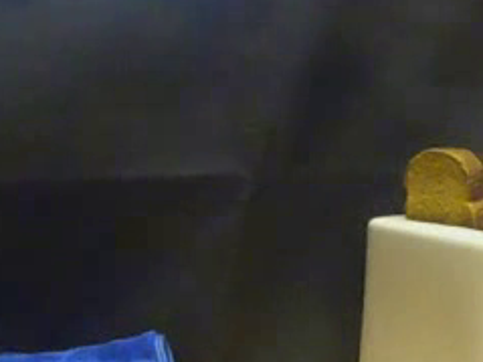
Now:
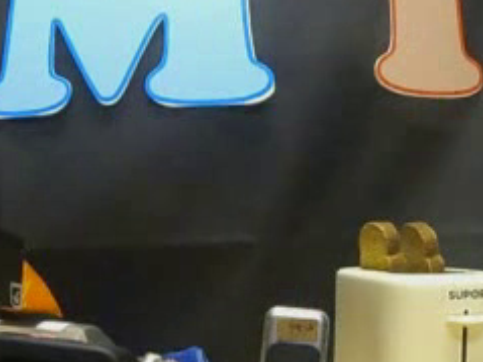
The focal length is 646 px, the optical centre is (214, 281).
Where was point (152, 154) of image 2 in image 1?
[90, 46]
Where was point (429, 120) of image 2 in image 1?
[481, 20]
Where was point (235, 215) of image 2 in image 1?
[213, 137]
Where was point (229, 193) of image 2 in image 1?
[204, 104]
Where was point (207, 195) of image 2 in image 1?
[171, 107]
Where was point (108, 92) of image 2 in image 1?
out of view
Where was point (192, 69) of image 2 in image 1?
out of view
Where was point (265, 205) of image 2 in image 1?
[259, 123]
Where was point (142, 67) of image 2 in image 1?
out of view
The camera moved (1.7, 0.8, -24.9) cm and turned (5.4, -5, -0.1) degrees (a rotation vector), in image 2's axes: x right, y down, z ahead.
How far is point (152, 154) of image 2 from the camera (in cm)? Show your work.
In image 1: (90, 46)
Lens distortion: too large to triangulate
Depth by eye: about 72.6 cm
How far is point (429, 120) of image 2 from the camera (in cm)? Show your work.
In image 1: (481, 20)
Lens distortion: too large to triangulate
Depth by eye: about 73.4 cm
